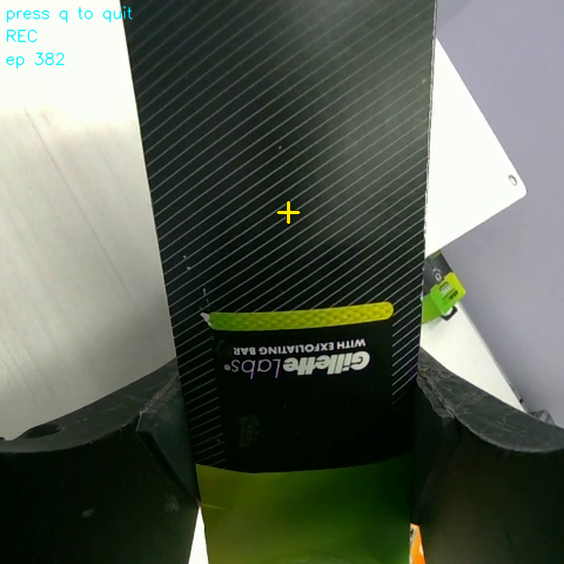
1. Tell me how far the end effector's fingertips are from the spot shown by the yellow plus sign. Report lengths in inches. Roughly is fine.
3 in
